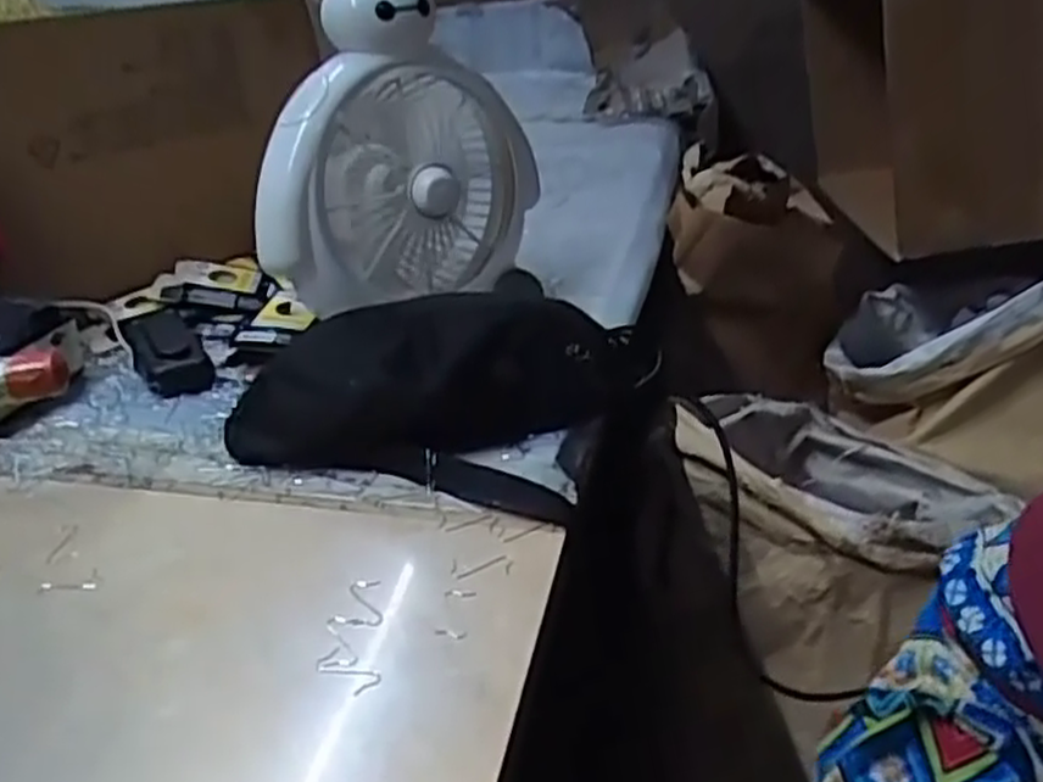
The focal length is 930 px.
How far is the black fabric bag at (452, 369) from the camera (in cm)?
63.9
